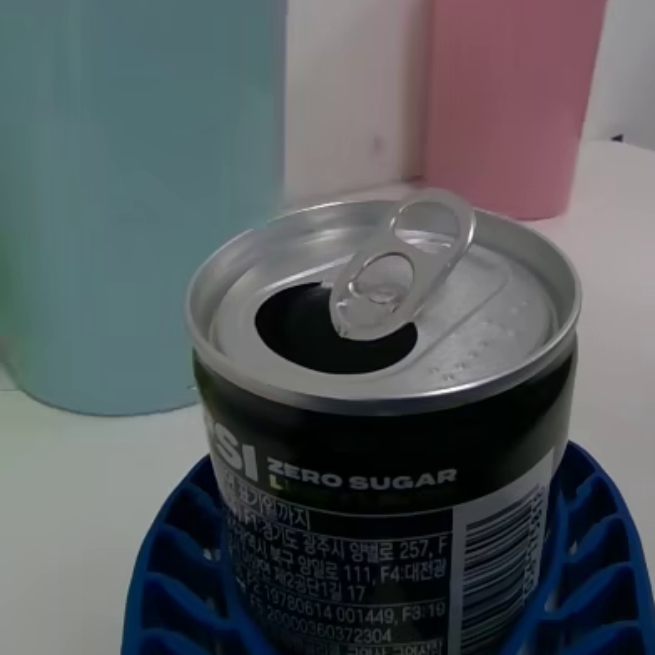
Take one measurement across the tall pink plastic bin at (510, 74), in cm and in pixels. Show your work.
Real span: about 14.4 cm
Edges: (430, 84), (587, 98)
Span in the image = sqrt((587 - 430)^2 + (98 - 84)^2) = 158 px
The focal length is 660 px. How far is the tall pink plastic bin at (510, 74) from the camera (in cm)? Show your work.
Distance from the camera = focal length * real span / span in the image = 660 * 14.4 / 158 = 60.2 cm
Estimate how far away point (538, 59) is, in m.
0.563
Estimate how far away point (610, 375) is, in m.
0.387
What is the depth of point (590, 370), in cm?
39.0
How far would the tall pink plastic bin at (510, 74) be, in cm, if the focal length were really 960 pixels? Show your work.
Distance from the camera = focal length * real span / span in the image = 960 * 14.4 / 158 = 87.5 cm
